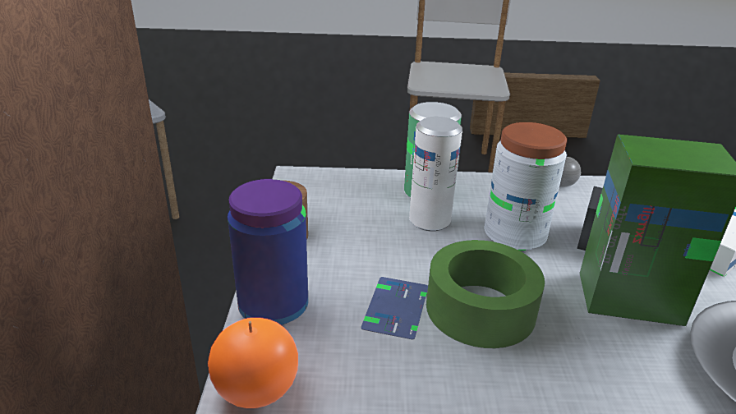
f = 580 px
[INFO] distance camera to the jar at pixel column 525, row 185: 0.636 metres
[INFO] nearer the camera, the box at pixel column 657, row 227 or the can at pixel column 434, row 172: The box
[INFO] viewer distance to the card at pixel column 395, row 308: 0.591 metres
[INFO] nearer the camera, the point at column 144, row 102 or the point at column 689, row 317: The point at column 689, row 317
[INFO] depth of the point at column 204, row 304: 1.946 metres
